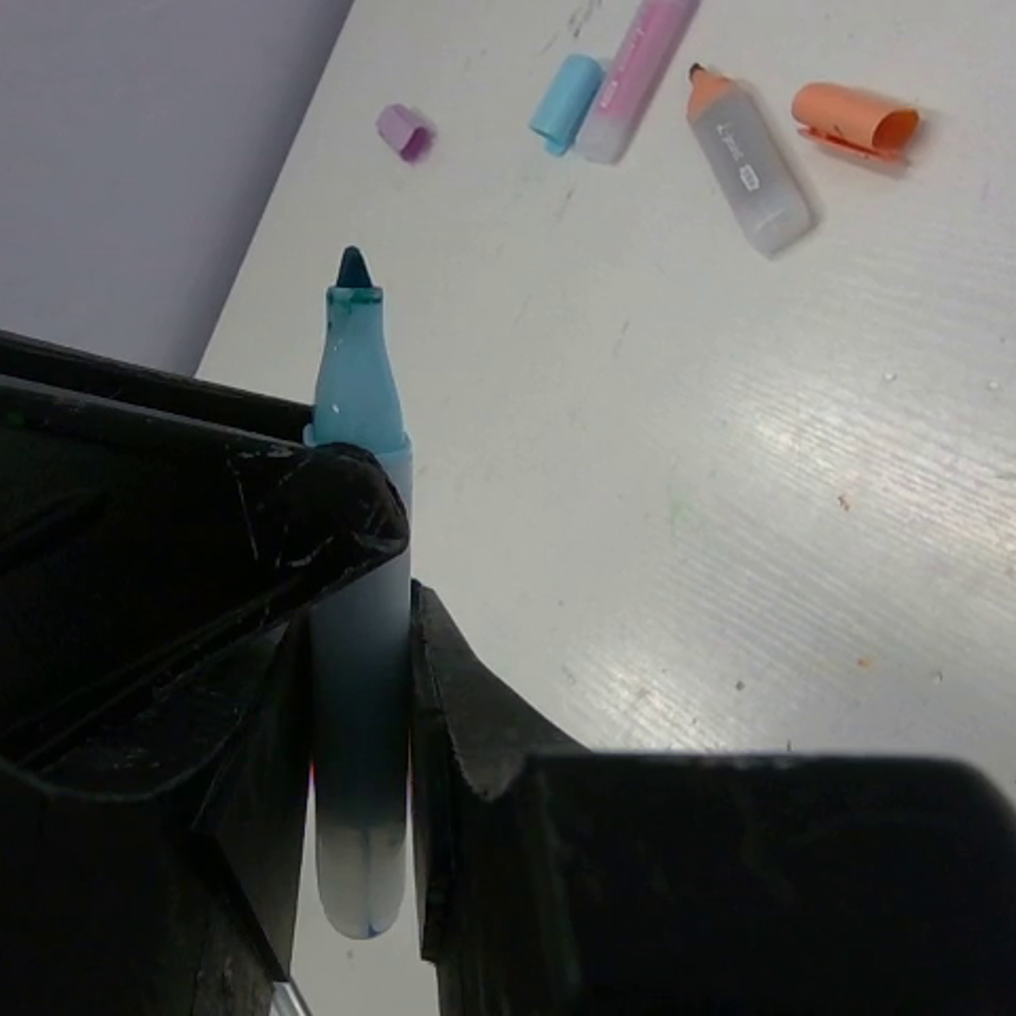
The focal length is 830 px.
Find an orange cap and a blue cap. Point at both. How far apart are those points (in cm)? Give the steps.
Orange cap: at (856, 121), depth ≈ 29.5 cm
Blue cap: at (566, 104), depth ≈ 41.2 cm
Difference in the image plane ≈ 10.1 cm
Depth difference = 41.2 - 29.5 = 11.7 cm
Distance = √(difference in the image plane² + depth difference²) = √(10.1² + 11.7²) = 15.5 cm
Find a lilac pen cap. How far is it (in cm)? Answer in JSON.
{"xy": [401, 125], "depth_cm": 50.7}
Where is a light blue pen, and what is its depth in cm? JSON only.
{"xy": [363, 900], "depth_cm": 5.3}
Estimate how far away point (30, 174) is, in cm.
57.6
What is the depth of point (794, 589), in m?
0.299
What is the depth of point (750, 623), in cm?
30.8
